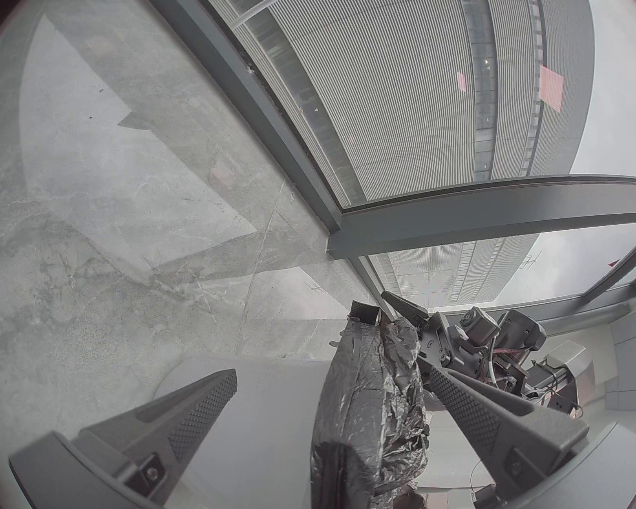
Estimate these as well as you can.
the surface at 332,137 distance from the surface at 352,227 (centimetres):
28.5
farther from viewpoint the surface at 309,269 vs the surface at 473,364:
surface at 309,269
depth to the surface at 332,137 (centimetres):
53.1
